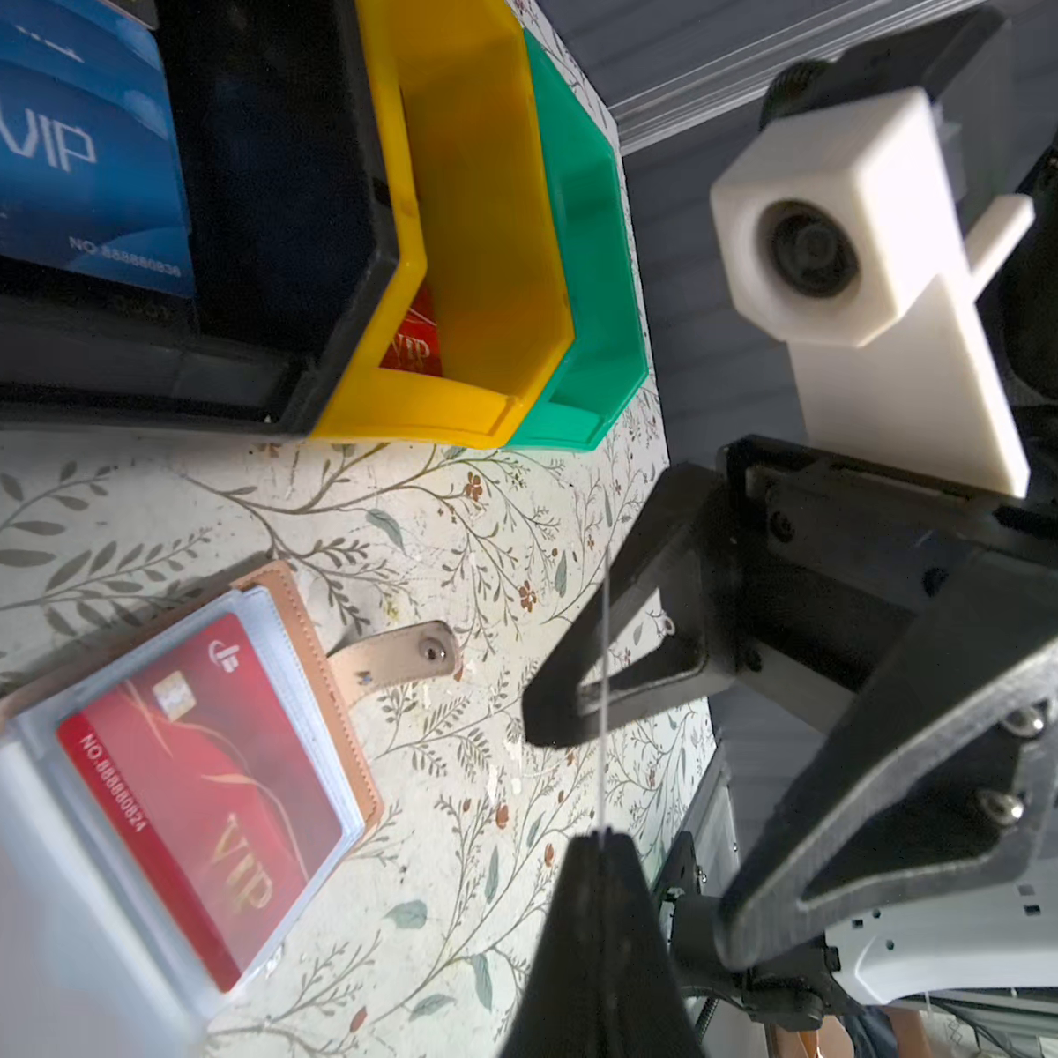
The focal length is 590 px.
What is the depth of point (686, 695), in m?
0.159
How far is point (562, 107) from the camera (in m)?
0.328
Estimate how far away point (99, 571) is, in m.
0.161
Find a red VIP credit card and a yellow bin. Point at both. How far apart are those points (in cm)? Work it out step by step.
Red VIP credit card: at (187, 755), depth ≈ 16.3 cm
Yellow bin: at (446, 49), depth ≈ 26.6 cm
Difference across the image ≈ 26.3 cm
Depth difference = 26.6 − 16.3 = 10.3 cm
Distance = √(difference across the image² + depth difference²) = √(26.3² + 10.3²) = 28.2 cm
